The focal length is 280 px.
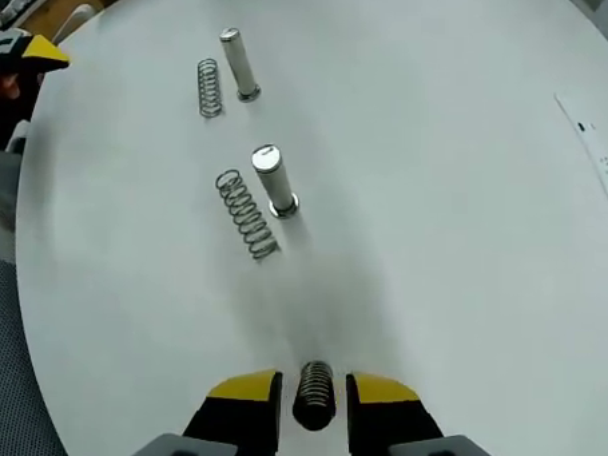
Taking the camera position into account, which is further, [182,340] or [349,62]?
[349,62]

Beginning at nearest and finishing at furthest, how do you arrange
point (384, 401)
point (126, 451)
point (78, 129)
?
point (384, 401)
point (126, 451)
point (78, 129)

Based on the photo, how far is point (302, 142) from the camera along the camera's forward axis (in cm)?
17.0

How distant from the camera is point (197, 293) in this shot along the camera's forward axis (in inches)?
5.88

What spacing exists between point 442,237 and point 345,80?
0.12m

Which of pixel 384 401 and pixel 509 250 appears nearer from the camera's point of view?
pixel 384 401

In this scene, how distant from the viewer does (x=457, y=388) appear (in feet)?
0.42

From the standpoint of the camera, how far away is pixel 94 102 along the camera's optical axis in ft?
0.66

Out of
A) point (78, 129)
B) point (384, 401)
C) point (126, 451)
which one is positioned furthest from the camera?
point (78, 129)

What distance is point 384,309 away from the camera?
5.60 inches

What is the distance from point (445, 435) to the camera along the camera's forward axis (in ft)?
0.39

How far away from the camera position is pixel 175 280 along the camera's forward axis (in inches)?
5.98

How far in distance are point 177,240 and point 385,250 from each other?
12.1 cm

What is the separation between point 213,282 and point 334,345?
0.07 meters

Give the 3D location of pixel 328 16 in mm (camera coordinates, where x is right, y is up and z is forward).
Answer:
(21, 193, 205)

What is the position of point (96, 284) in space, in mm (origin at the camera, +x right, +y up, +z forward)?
(-143, -35, 154)

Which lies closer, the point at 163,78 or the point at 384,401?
the point at 384,401

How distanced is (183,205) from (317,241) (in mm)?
85

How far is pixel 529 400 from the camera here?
0.389 feet

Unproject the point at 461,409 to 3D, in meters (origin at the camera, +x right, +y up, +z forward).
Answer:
(0.094, -0.106, 0.123)

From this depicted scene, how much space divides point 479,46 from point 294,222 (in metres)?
0.25

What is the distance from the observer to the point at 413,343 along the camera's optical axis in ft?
0.45

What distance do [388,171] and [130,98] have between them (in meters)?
0.22
